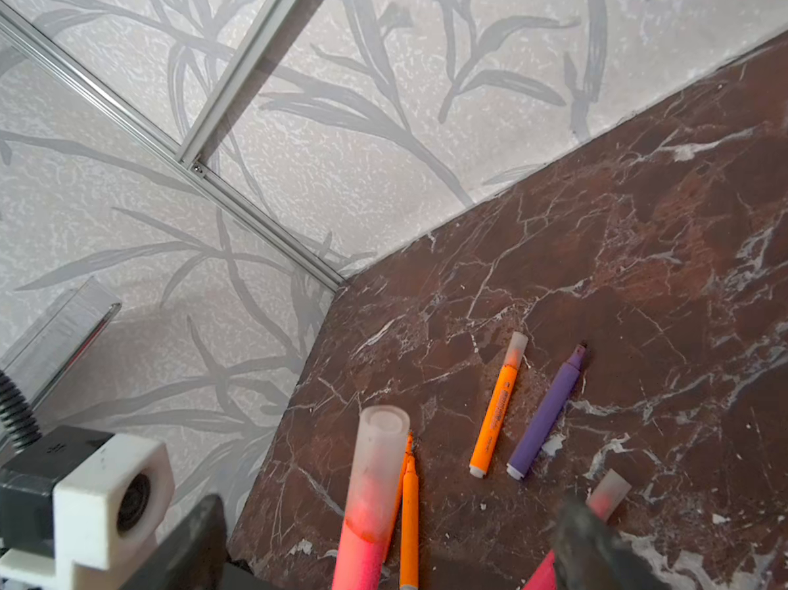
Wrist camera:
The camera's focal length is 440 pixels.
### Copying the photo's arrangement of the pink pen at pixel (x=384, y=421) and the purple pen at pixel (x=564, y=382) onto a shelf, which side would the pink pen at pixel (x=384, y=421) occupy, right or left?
Left.

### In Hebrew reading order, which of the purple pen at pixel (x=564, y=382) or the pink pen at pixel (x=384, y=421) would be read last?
The pink pen.

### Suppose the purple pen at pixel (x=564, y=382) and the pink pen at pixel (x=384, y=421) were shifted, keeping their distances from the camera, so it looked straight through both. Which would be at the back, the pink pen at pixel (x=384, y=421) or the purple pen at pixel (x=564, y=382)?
The purple pen.

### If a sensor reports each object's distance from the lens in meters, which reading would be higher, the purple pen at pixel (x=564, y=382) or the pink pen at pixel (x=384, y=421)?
The purple pen.

